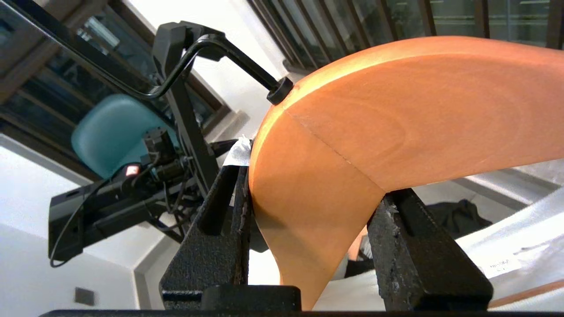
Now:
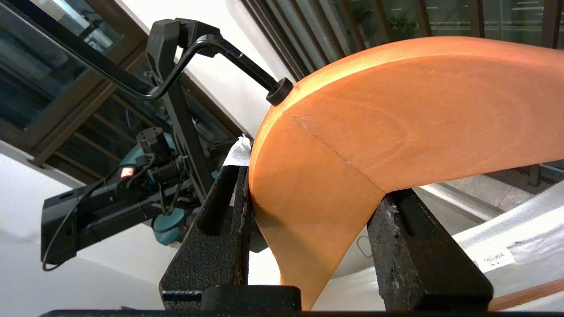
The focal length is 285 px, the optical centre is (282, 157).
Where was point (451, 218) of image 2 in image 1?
[447, 191]
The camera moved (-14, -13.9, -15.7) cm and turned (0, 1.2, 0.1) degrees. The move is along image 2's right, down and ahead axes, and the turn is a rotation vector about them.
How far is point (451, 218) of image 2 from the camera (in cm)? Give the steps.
Same point in image 1: (447, 191)
Lens distortion: small
Corrected for the turn = (447, 191) rotated by (0, -1.2, -0.1) degrees = (439, 190)
Shift in y = 190 − 218 = -28 px
Pixels from centre = 190 − 157 = 33 px
Depth = (focal length × move down − pixels from centre × move ahead) / shift = (285 × (-13.9) − 33 × (-15.7)) / (-28) = (-3961.5 − (-518.1)) / (-28) = -3443.4 / (-28) = 123.0 cm
